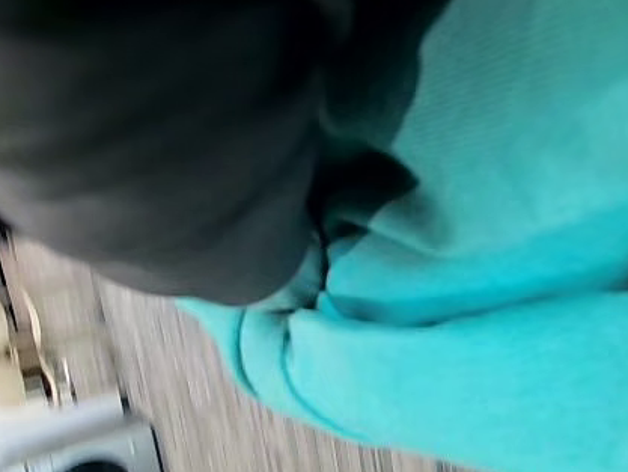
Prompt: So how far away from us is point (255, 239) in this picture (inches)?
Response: 3.6 inches

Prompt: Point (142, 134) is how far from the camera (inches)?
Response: 2.7 inches

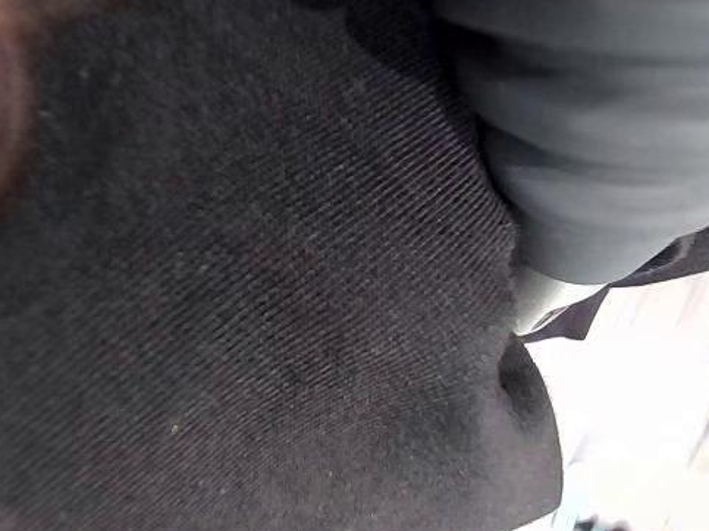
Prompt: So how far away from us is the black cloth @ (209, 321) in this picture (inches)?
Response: 2.7 inches

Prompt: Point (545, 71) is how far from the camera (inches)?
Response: 2.6 inches

